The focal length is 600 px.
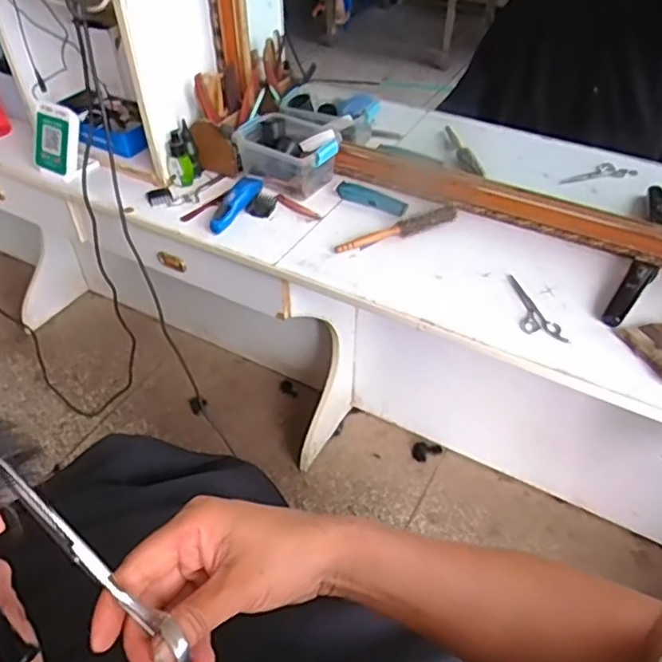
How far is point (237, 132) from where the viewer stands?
121.3 cm

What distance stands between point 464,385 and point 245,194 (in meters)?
0.717

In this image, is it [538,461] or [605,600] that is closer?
[605,600]

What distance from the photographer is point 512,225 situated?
1.132 metres

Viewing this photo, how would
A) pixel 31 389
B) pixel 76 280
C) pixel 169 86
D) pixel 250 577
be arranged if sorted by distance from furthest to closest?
1. pixel 76 280
2. pixel 31 389
3. pixel 169 86
4. pixel 250 577

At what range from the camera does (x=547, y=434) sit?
1462 mm

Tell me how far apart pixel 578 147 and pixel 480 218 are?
37.9 centimetres

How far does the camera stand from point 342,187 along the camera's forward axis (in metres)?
1.222

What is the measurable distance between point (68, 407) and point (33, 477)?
0.238 m

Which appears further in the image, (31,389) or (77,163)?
(31,389)

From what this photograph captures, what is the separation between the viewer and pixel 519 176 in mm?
1333

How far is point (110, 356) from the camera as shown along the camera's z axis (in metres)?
1.907

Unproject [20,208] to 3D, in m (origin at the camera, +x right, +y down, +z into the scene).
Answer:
(-0.934, -0.368, 1.802)

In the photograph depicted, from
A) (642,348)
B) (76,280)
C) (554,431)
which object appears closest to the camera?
(642,348)

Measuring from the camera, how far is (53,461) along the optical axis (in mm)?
1666

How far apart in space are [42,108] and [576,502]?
1.550 meters

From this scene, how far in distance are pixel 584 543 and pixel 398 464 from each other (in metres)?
0.500

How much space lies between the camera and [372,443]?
1.686m

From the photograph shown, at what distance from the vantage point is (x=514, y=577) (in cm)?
34.3

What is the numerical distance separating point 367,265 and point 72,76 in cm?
74.6

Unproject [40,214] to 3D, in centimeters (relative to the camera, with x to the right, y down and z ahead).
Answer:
(-88.0, -35.1, 181.5)

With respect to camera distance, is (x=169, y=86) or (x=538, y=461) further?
(x=538, y=461)

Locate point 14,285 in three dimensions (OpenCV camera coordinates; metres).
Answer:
(-1.199, -0.174, 2.274)
